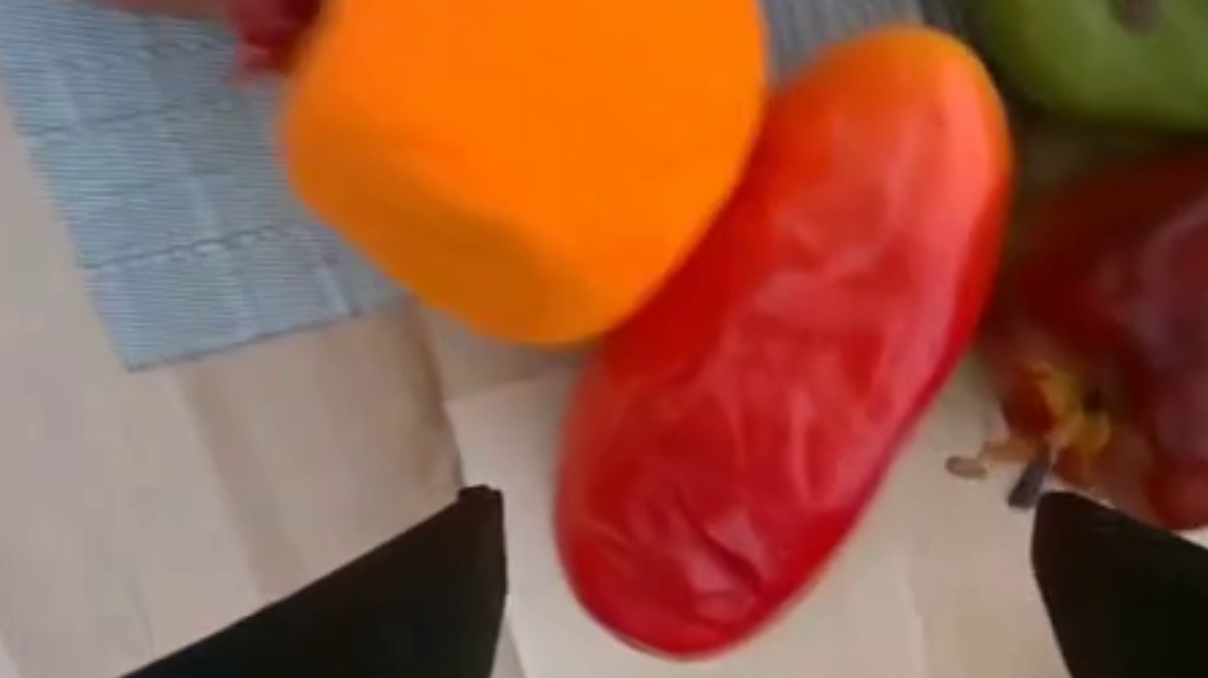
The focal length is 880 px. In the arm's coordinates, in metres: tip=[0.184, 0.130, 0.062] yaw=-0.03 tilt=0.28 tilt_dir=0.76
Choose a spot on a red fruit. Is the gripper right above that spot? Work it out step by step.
Red fruit: at (757, 391)
Going straight down, the gripper lands at: (735, 463)
Error right in the picture: about 0.004 m
Error up in the picture: about 0.011 m
Picture right, in the arm's axes = (cos(yaw), sin(yaw)) = (cos(-0.03), sin(-0.03)) = (1.000, -0.030)
Picture up, in the arm's axes = (-sin(yaw), cos(yaw)) = (0.030, 1.000)
Move = error right * picture right + error up * picture up = 0.004 * (1.000, -0.030) + 0.011 * (0.030, 1.000) = (0.004, 0.011) m
Goal = tip + move = (0.184, 0.130) + (0.004, 0.011) = (0.188, 0.141) m
Length of the move = sqrt(0.004^2 + 0.011^2) = 0.012 m
Lined up (within 0.02 m)? 0.012 < 0.02, so yes
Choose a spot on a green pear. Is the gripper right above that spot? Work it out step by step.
Green pear: at (1177, 4)
Going straight down, the gripper lands at: (735, 463)
Error right in the picture: about 0.072 m
Error up in the picture: about 0.071 m
Picture right, in the arm's axes = (cos(yaw), sin(yaw)) = (cos(-0.03), sin(-0.03)) = (1.000, -0.030)
Picture up, in the arm's axes = (-sin(yaw), cos(yaw)) = (0.030, 1.000)
Move = error right * picture right + error up * picture up = 0.072 * (1.000, -0.030) + 0.071 * (0.030, 1.000) = (0.074, 0.069) m
Goal = tip + move = (0.184, 0.130) + (0.074, 0.069) = (0.258, 0.199) m
Length of the move = sqrt(0.074^2 + 0.069^2) = 0.101 m
Lined up (within 0.02 m)? 0.101 >= 0.02, so no
